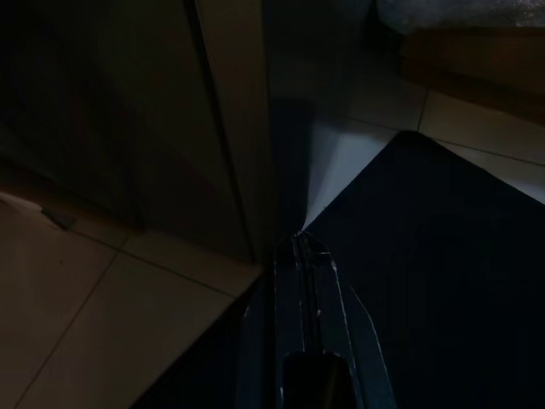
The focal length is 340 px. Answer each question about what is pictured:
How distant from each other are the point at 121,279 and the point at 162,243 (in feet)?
0.404

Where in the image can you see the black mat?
(443, 273)

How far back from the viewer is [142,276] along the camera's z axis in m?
0.799

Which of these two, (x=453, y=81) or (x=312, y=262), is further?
(x=453, y=81)

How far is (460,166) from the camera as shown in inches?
33.42

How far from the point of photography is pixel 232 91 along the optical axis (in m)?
0.317

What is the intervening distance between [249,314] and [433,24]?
905mm

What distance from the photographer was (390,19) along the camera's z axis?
79.4cm

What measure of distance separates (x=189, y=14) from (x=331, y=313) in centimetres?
26.4

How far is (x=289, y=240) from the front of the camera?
10.0 cm

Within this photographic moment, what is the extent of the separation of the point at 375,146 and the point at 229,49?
688 millimetres

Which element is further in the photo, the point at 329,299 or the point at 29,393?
the point at 29,393

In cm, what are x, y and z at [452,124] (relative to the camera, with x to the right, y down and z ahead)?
(50.1, -22.9, 90.6)

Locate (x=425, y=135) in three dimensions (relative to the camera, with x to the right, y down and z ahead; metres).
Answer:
(0.419, -0.195, 0.892)

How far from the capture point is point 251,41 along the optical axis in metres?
0.257

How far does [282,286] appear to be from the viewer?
0.080m

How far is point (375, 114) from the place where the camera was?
0.933 metres

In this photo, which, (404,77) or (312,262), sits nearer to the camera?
(312,262)
